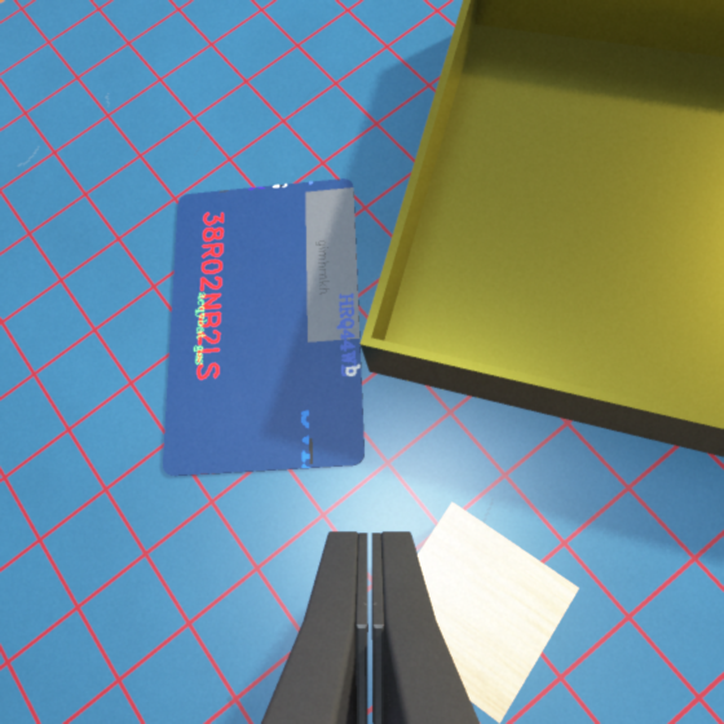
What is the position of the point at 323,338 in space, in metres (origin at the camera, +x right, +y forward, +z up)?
(-0.011, 0.179, 0.007)

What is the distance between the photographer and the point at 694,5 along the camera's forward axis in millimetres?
177

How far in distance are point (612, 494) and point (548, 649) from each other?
3.9 centimetres

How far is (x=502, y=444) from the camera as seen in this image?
165 mm

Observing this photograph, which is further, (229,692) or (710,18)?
(710,18)

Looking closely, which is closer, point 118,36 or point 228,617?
point 228,617

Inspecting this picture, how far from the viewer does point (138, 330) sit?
18.6 cm

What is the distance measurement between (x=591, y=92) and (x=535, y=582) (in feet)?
0.47

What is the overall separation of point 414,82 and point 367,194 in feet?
0.14

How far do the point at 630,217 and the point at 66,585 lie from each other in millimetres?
178

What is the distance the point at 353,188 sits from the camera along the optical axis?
0.19 metres

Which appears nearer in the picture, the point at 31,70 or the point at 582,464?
the point at 582,464

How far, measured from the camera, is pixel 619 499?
0.518 feet

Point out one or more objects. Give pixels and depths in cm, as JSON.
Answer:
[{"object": "card", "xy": [265, 331], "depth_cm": 18.1}, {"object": "cube", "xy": [490, 606], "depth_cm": 12.7}, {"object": "tray", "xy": [569, 219], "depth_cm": 17.9}]

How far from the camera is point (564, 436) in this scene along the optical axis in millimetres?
164

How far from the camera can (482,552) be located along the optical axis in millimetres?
130

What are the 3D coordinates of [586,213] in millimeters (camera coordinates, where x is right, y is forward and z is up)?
(62, 179, 41)

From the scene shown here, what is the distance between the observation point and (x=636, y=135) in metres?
0.18
